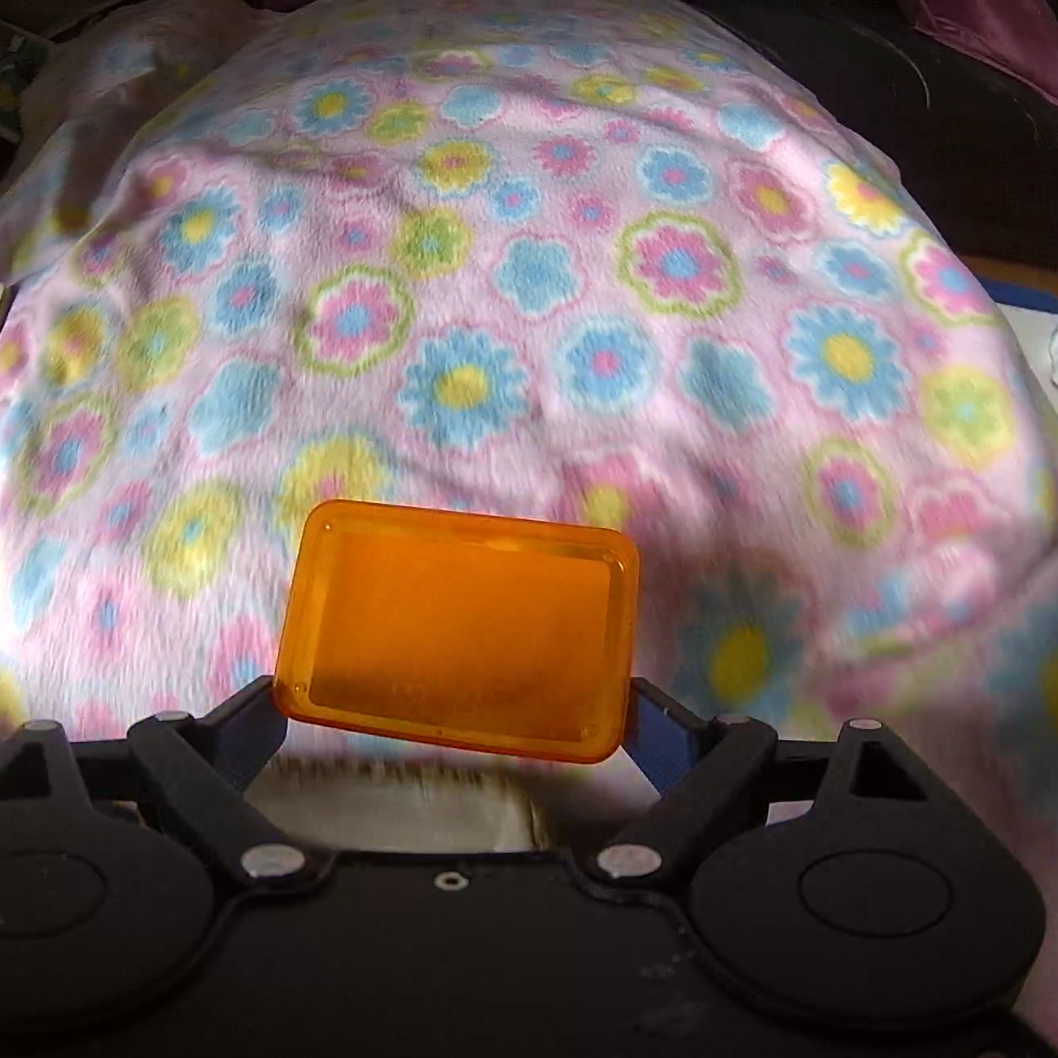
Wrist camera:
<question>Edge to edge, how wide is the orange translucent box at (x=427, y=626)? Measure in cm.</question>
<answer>around 4.9 cm</answer>
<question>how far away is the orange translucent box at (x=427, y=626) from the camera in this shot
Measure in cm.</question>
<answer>around 12.7 cm</answer>
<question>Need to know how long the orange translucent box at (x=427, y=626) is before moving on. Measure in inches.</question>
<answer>around 3.0 in</answer>
